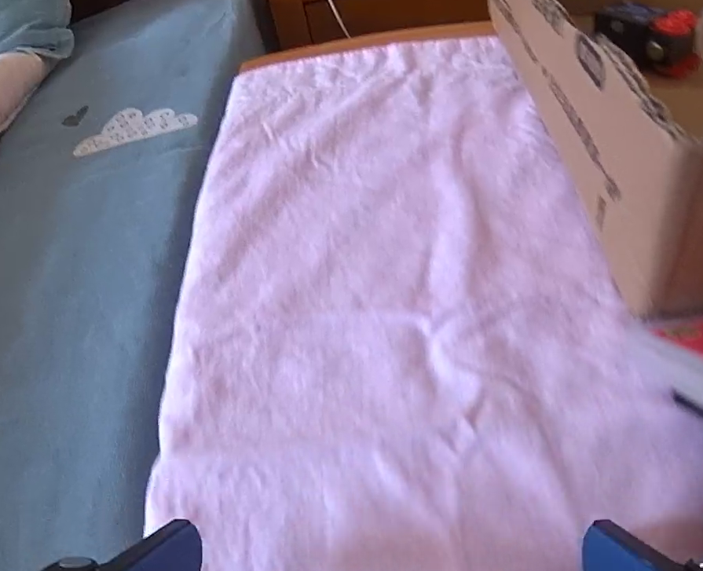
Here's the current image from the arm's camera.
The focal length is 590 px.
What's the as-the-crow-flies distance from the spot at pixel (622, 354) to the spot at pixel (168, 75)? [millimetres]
578 millimetres

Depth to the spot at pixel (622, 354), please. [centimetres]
17.5 centimetres

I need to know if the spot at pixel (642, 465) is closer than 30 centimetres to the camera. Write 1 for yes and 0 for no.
1

